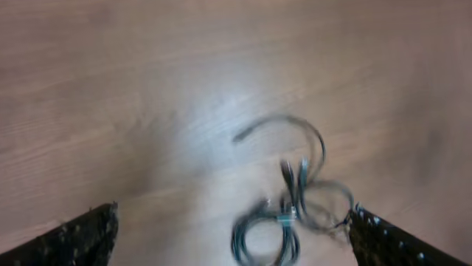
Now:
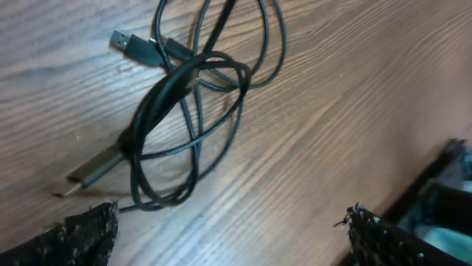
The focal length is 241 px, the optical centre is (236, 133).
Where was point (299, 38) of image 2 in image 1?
[383, 163]
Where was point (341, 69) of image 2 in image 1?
[410, 185]
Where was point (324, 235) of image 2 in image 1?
out of view
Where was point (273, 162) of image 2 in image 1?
hidden
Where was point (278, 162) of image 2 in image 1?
hidden
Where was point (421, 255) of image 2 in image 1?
on the gripper
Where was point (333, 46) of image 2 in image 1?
[405, 170]
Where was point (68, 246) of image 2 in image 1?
on the gripper
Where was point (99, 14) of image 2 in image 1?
[289, 143]
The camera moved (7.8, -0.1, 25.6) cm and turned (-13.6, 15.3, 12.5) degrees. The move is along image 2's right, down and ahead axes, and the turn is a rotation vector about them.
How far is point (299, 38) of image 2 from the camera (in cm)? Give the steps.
In image 1: (383, 163)
Lens distortion: small
Corrected for the turn = (383, 163) rotated by (13.6, -15.3, -12.5) degrees = (304, 83)
Disparity in y = 83 − 38 = 45 px
Pixels from centre = 83 − 133 = -50 px
Depth = (focal length × move down − pixels from centre × move ahead) / disparity = (241 × (-0.1) − (-50) × 25.6) / 45 = (-24.1 − (-1280)) / 45 = 1255.9 / 45 = 27.9 cm
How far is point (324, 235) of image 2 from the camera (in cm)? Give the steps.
In image 1: out of view, so can't triangulate
Estimated depth ≈ 31.5 cm
